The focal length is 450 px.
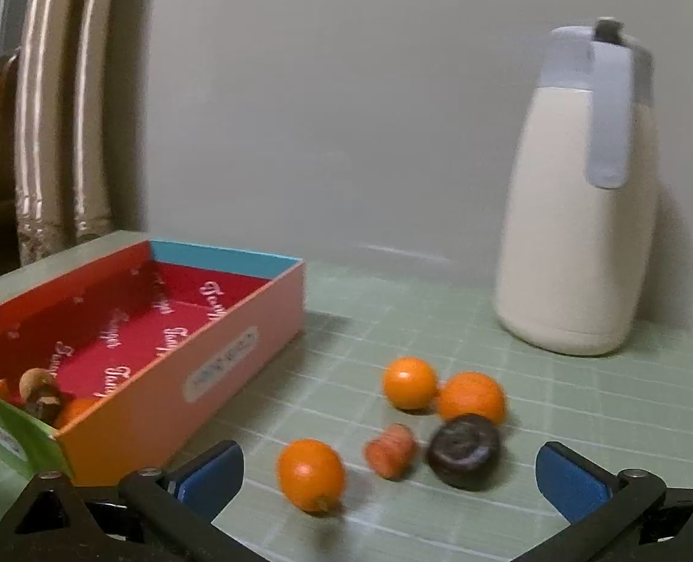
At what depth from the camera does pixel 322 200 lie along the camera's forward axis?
1.887ft

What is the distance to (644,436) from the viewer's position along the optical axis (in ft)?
0.76

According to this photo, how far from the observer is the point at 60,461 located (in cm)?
14.7

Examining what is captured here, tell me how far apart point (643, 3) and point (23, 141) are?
900 millimetres

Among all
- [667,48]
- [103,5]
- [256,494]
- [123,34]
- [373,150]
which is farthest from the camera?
[123,34]

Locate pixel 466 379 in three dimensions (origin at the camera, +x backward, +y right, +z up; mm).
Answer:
(-243, 67, -54)

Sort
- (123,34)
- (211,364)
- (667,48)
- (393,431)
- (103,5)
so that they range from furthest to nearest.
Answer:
(123,34), (103,5), (667,48), (211,364), (393,431)

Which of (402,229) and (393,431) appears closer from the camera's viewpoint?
(393,431)

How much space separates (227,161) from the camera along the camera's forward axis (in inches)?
24.56

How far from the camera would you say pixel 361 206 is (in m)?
0.55

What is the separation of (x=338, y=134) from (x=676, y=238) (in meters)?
0.41

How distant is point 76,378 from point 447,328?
11.79 inches

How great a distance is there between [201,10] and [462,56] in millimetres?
404

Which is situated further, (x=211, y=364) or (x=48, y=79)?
(x=48, y=79)

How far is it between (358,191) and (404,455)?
39.5cm

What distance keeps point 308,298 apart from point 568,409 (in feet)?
0.86

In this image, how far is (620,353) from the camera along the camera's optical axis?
1.113ft

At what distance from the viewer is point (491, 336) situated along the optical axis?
1.207ft

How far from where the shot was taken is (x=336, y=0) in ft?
1.62

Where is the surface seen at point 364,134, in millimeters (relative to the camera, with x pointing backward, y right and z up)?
(-528, 19, 177)

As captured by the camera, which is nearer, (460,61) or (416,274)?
(460,61)

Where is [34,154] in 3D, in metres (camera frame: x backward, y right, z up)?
(-0.600, -0.516, 0.224)

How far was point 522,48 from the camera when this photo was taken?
0.42 metres
